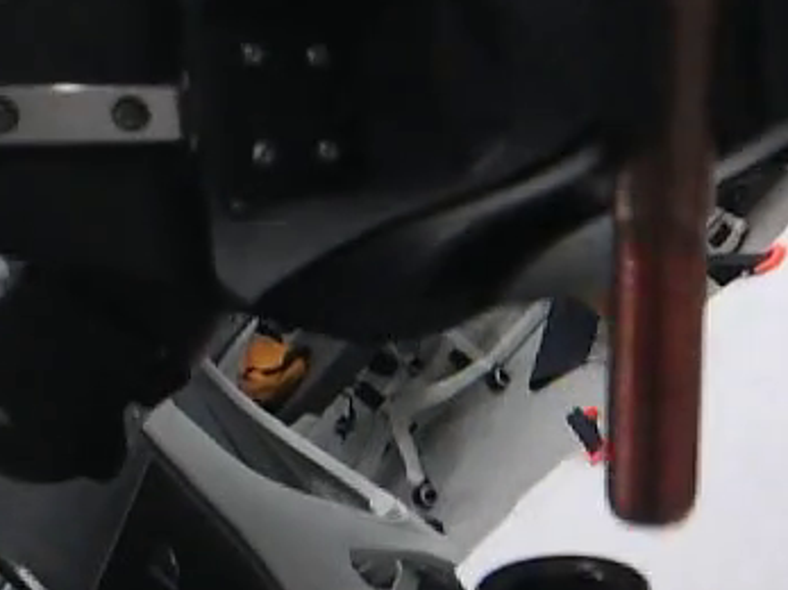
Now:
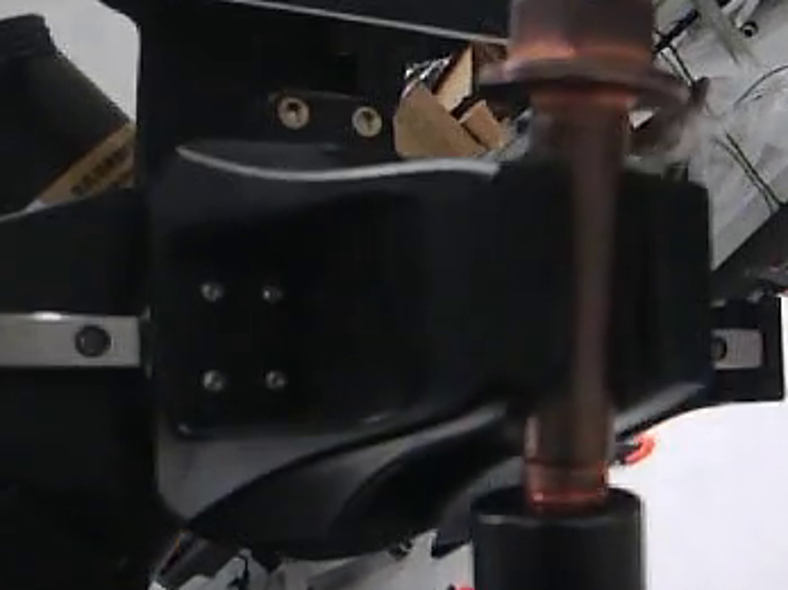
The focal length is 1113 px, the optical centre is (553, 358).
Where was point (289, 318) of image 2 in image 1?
moved
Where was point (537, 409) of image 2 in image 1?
moved
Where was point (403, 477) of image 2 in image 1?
moved
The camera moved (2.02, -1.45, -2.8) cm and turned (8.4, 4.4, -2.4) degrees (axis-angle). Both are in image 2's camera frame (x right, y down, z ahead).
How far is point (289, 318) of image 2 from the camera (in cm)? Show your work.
In image 1: it moved, so can't triangulate
Depth ~ 14.1 cm
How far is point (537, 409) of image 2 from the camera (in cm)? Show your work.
In image 1: it moved, so can't triangulate
Depth ~ 10.5 cm
